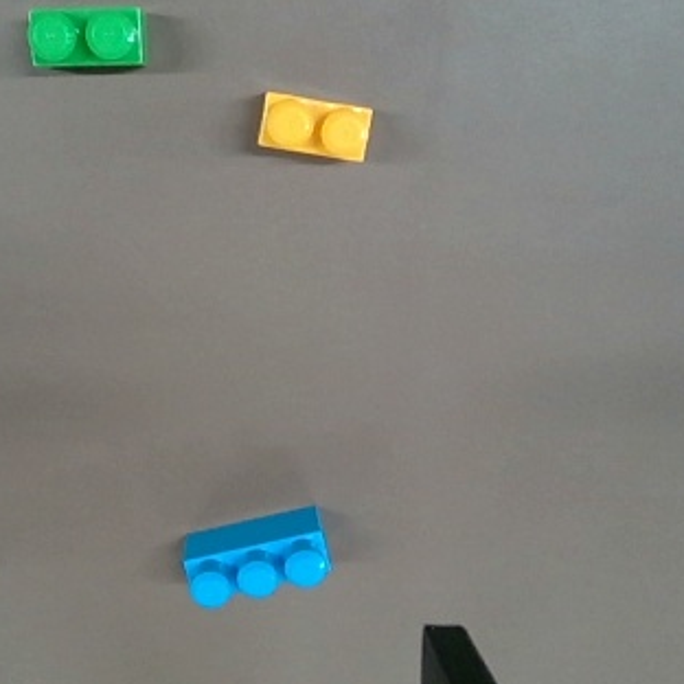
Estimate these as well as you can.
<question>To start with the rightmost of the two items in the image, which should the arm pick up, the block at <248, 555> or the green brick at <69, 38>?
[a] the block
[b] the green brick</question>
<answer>[a]</answer>
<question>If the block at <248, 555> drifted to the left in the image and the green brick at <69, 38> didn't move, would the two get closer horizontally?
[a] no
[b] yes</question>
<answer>[b]</answer>
